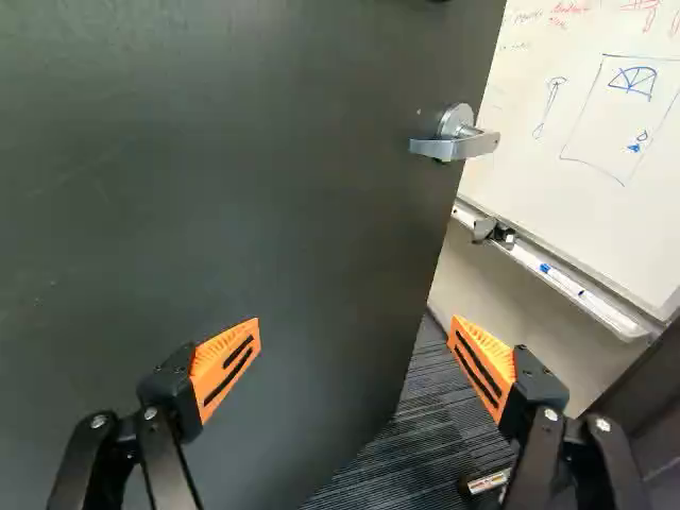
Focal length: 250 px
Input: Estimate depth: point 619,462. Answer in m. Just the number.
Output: 0.083
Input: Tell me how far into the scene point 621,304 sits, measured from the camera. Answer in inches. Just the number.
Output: 21.9
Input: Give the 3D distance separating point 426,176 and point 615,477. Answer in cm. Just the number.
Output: 41.2
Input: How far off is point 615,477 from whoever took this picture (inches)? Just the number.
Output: 3.1
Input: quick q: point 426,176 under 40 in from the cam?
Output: Yes.
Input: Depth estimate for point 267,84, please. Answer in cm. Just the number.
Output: 22.8
